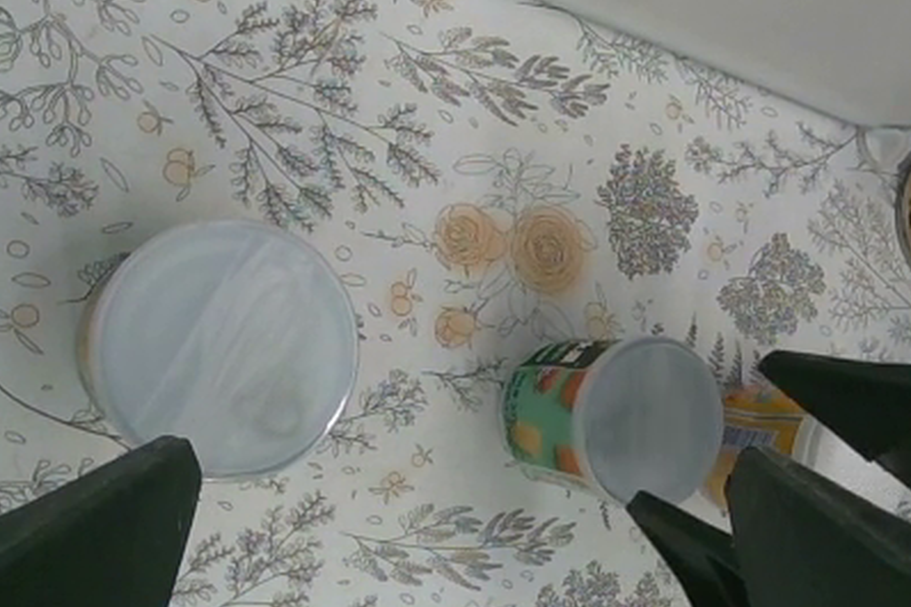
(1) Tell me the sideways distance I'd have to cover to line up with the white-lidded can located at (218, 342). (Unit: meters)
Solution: 0.067 left
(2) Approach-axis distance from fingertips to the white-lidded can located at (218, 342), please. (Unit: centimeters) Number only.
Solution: 8.0
